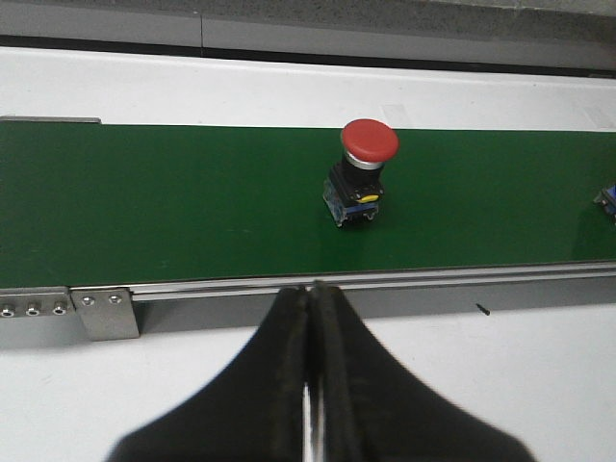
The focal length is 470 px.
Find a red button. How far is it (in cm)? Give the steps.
Position in the image: (369, 139)
Opposite edges: (342, 141), (398, 141)
Size in the image = 398 - 342 = 56 px
Physical size: about 3.7 cm
Distance from the camera = focal length * physical size / size in the image = 470 * 3.7 / 56 = 31.1 cm
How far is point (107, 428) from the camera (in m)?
0.302
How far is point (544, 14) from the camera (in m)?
0.577
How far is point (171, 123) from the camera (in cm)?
49.3
